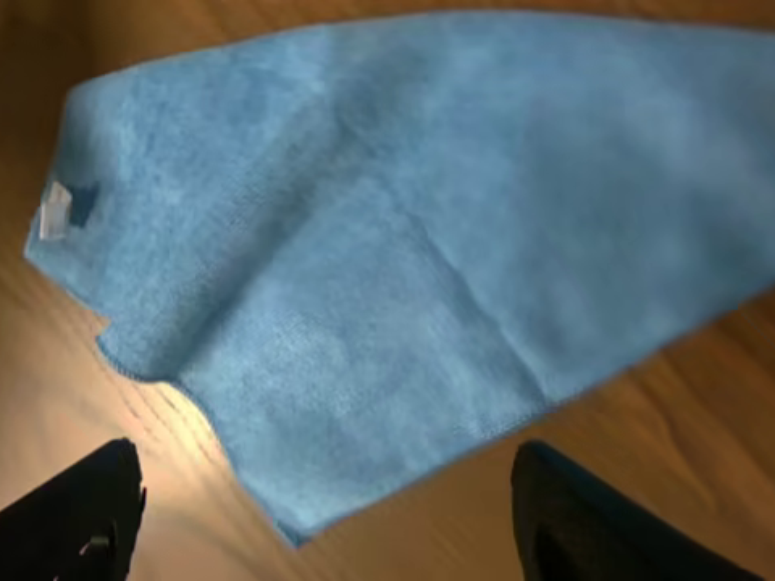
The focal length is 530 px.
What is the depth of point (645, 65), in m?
0.201
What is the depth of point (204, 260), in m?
0.224
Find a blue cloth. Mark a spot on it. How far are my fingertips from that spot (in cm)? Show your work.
Where the fingertips would meet: pixel (318, 480), depth: about 9.5 cm
Blue cloth: pixel (430, 207), depth: about 22.9 cm
Forward = object depth - fingertip depth = 22.9 - 9.5 = 13.4 cm
Right of the fingertips: about 4.8 cm
Down from the fingertips: about -7.0 cm
Distance = sqrt(forward^2 + right^2 + down^2) = sqrt(13.4^2 + 4.8^2 + (-7.0)^2) = 15.9 cm
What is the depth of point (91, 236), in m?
0.283
